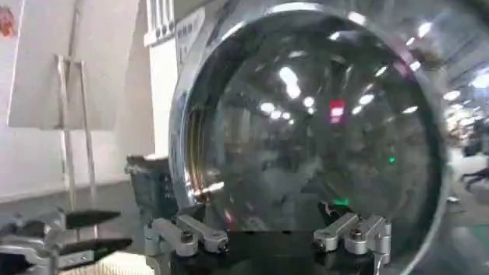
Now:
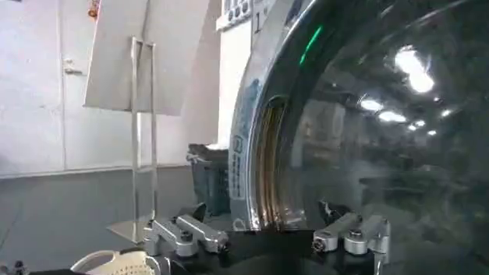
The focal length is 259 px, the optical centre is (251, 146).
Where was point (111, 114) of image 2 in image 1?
[31, 135]
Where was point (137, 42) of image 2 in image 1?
[64, 62]
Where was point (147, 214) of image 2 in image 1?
[88, 231]
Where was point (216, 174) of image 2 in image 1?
[157, 183]
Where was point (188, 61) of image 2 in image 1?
[119, 77]
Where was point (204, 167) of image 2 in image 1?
[144, 176]
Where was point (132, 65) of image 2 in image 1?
[61, 84]
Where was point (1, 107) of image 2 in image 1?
out of view
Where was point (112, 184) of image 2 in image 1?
[40, 209]
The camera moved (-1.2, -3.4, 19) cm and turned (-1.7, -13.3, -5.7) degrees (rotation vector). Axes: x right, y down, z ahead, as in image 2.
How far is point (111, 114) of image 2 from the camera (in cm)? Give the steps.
Match in image 1: (31, 135)
Lens distortion: small
With the camera's turn undone = (31, 135) rotated by (1.7, 13.3, 5.7) degrees = (120, 113)
Shift in x = 120 - 111 = 9 px, too small to triangulate
Depth by eye ≈ 289.1 cm
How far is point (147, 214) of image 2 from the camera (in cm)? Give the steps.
Match in image 1: (88, 231)
Lens distortion: small
With the camera's turn undone = (88, 231) rotated by (1.7, 13.3, 5.7) degrees = (157, 202)
Shift in y = 202 - 214 = -12 px
Pixels from centre = 202 - 146 = 56 px
Depth = (focal length × move down - pixels from centre × move ahead) / shift = (259 × (-3.4) - 56 × 19) / (-12) = (-880.6 - 1064) / (-12) = -1944.6 / (-12) = 162.0 cm
